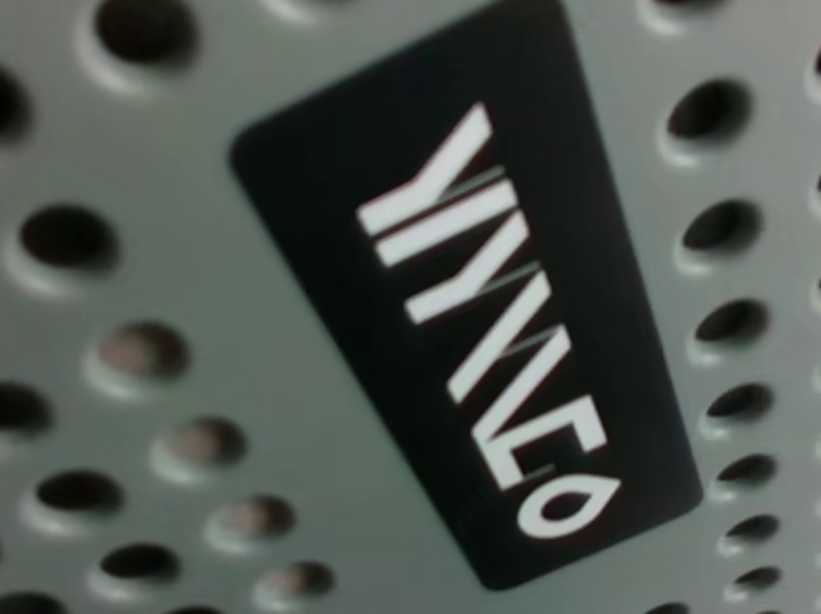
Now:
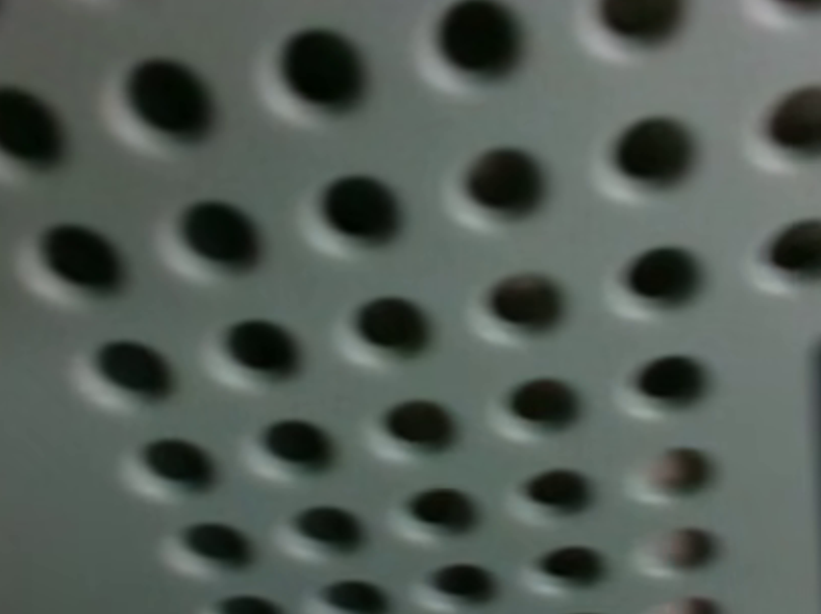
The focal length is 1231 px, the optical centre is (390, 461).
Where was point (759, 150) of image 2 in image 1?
out of view
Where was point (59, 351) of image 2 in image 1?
out of view
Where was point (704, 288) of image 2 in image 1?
[33, 105]
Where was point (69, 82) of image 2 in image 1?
out of view
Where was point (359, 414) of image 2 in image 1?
out of view
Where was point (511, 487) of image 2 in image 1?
out of view
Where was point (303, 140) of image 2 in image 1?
out of view
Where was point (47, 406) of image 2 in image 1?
out of view
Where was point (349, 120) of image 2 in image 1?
out of view
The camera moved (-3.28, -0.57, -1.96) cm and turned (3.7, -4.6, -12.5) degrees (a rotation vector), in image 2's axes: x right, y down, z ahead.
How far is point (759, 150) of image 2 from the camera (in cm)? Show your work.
In image 1: out of view, so can't triangulate
Depth ≈ 8.3 cm
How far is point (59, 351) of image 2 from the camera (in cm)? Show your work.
In image 1: out of view, so can't triangulate
Depth ≈ 9.2 cm
